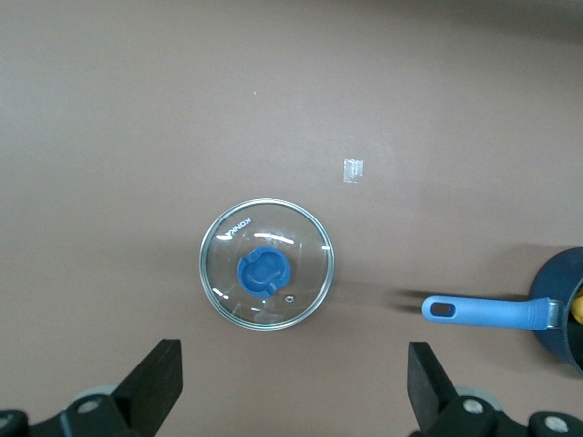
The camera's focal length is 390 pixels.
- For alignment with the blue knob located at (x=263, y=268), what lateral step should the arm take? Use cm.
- Approximately 5.7 cm left.
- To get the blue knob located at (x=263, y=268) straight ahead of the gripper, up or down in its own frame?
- In the end effector's frame, the vertical direction toward the blue knob located at (x=263, y=268) is down.
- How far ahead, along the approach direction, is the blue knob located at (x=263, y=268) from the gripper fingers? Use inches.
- The blue knob located at (x=263, y=268) is 11.1 in ahead.
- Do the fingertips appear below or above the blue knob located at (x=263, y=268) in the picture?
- The fingertips appear below the blue knob located at (x=263, y=268) in the picture.
